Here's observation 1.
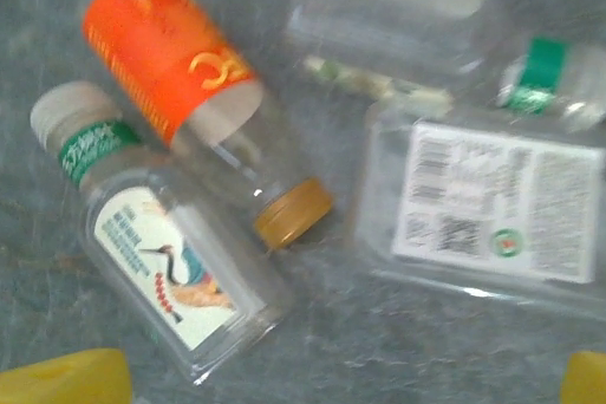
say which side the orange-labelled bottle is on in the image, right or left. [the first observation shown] left
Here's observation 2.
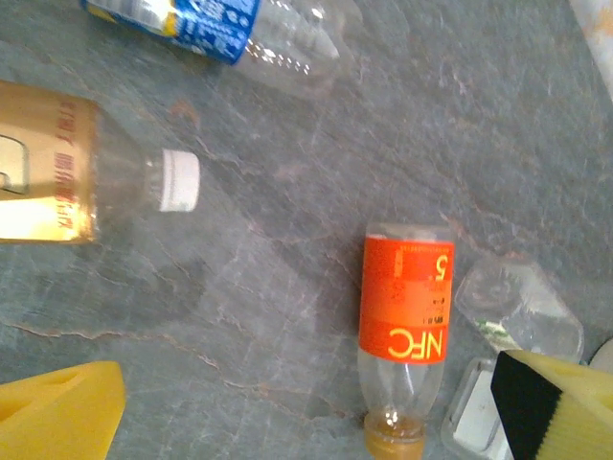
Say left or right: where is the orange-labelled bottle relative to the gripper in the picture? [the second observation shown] right
